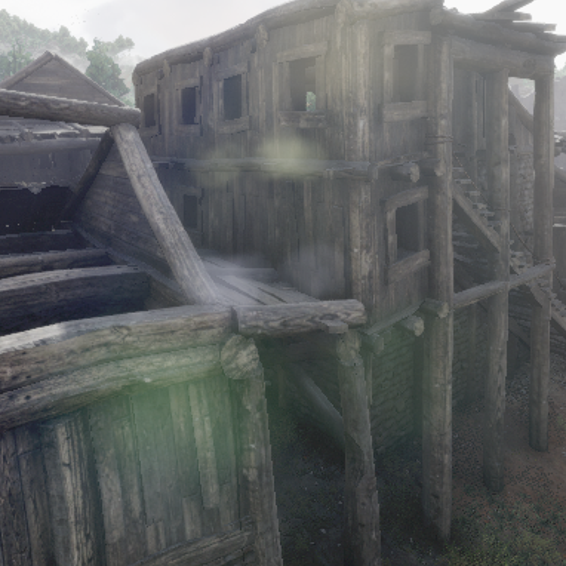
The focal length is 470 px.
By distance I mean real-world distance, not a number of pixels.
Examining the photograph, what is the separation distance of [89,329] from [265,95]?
6.09 metres

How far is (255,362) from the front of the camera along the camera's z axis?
251 inches

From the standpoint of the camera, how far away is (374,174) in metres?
7.52

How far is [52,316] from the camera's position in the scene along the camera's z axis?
7.15 m

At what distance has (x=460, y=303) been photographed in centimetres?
1003

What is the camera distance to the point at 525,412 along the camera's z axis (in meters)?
15.5

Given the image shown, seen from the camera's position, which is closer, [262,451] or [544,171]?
[262,451]

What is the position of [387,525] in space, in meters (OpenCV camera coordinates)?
(2.19, 5.04, 11.21)

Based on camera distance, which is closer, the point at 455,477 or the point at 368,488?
the point at 368,488

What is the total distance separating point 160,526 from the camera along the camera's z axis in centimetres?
620

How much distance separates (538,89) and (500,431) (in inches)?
325

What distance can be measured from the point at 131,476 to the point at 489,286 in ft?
27.3

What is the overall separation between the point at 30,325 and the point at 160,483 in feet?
9.87

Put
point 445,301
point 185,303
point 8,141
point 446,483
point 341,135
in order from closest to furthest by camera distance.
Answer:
point 185,303
point 341,135
point 445,301
point 446,483
point 8,141

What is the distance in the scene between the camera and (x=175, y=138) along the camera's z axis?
1237 cm

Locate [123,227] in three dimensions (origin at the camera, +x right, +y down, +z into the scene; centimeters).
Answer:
(-309, -112, 894)

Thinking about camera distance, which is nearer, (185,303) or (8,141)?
(185,303)

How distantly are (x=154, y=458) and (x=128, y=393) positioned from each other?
0.95 meters

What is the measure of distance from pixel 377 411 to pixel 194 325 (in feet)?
26.3

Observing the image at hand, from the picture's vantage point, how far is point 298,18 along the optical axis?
7.95 m

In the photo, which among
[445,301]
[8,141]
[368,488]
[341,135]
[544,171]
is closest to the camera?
[341,135]

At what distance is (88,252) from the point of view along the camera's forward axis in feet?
30.1

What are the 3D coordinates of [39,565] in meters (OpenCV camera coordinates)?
(-2.59, 2.91, 5.40)
